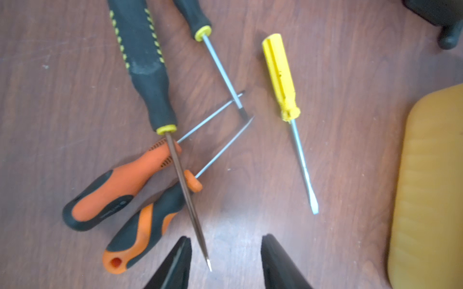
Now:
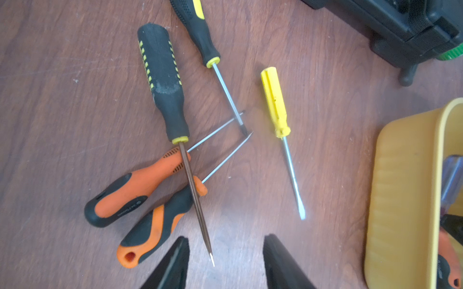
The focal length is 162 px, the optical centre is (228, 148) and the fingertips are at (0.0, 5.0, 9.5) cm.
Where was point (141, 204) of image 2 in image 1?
[127, 203]
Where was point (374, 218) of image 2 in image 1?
[401, 211]
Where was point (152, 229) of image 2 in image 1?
[138, 232]
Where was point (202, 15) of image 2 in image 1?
out of view
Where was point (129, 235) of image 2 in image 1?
[115, 239]
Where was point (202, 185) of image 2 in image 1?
[195, 180]
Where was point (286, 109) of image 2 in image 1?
[294, 86]
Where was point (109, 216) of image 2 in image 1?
[89, 219]
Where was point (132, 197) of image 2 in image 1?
[113, 197]
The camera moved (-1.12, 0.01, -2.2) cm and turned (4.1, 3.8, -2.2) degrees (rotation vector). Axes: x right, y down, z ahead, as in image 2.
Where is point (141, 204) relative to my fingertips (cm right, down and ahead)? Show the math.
Same point in image 1: (127, 203)
Lens distortion: small
With the camera's turn undone = (127, 203) rotated by (-4.1, -3.8, 2.2) degrees = (106, 215)
Disparity in x = 106 - 141 = -35 px
Pixels from centre = 106 - 228 = -122 px
Depth = (focal length · move right - pixels from centre · move ahead) / disparity = (162 · (-1.12) - (-122) · (-2.2)) / (-35) = (-181.44 - 268.4) / (-35) = -449.84 / (-35) = 12.9 cm
Right of the camera ≈ -6.9 cm
Down from the camera ≈ 4.1 cm
Offset = (right, down, depth) - fingertips = (-6.9, 4.1, 12.9) - (0.0, 5.0, 9.5) = (-6.9, -0.9, 3.4) cm
Would closing now pinch that exact spot? no
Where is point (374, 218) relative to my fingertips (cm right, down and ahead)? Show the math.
Same point in image 1: (401, 211)
Lens distortion: small
With the camera's turn undone = (401, 211) rotated by (-4.1, -3.8, 2.2) degrees = (382, 226)
Disparity in x = 382 - 374 = 8 px, too small to triangulate
Depth by eye ≈ 19.7 cm
Right of the camera ≈ 17.8 cm
Down from the camera ≈ 8.0 cm
Offset = (right, down, depth) - fingertips = (17.8, 8.0, 19.7) - (0.0, 5.0, 9.5) = (17.8, 3.0, 10.2) cm
Would closing now pinch that exact spot? no
